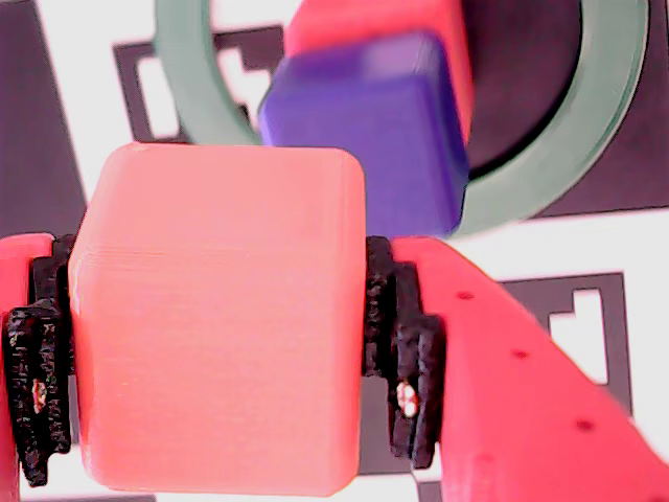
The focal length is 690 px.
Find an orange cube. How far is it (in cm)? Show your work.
Pixel: (216, 261)
Endpoints: (73, 314), (362, 323)
Apparent size = sqrt((362 - 73)^2 + (323 - 314)^2) = 289 px
Actual size: about 4.6 cm
Depth = focal length * actual size / apparent size = 690 * 4.6 / 289 = 11.0 cm
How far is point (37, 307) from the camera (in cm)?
10.6
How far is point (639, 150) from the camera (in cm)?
24.9
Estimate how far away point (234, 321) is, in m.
0.108
